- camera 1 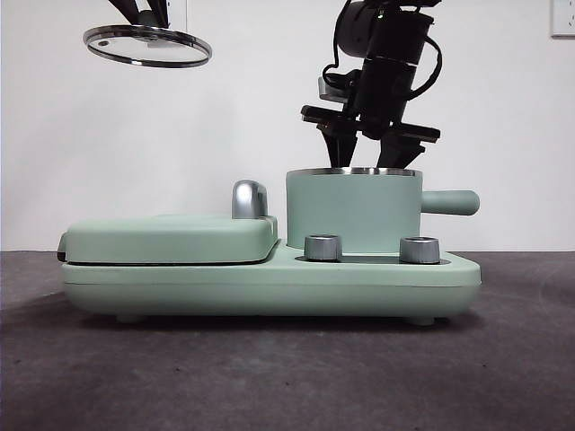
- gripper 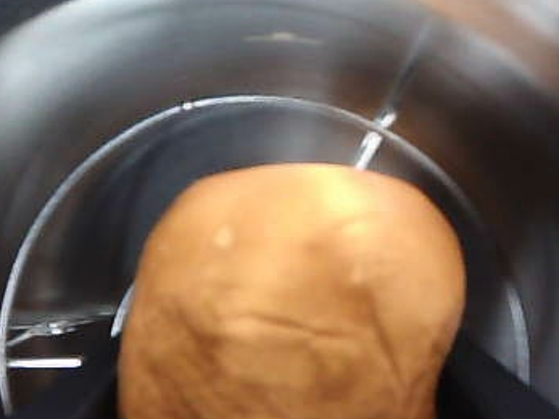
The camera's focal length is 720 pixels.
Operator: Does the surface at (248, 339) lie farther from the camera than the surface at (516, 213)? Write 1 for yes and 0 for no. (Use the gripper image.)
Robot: 0
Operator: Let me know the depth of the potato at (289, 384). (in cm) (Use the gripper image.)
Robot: 8.9
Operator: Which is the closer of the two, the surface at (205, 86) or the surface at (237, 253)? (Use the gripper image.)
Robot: surface at (237, 253)
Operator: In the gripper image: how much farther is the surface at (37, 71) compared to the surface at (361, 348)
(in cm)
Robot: 3.6
